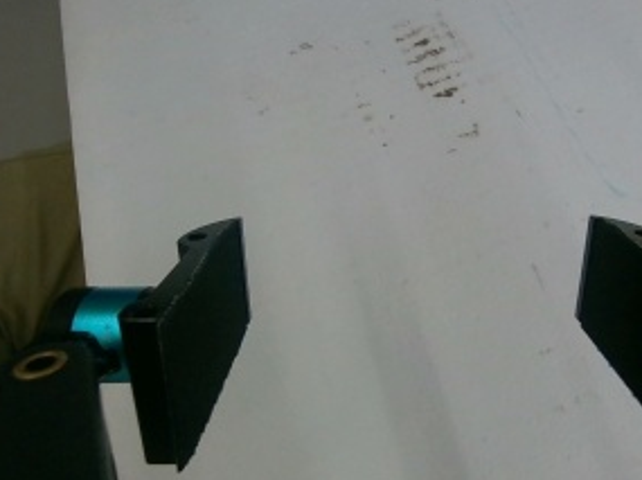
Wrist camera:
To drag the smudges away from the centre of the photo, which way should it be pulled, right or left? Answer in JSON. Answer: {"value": "right"}
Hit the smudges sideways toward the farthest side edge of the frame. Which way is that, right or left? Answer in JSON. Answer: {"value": "left"}
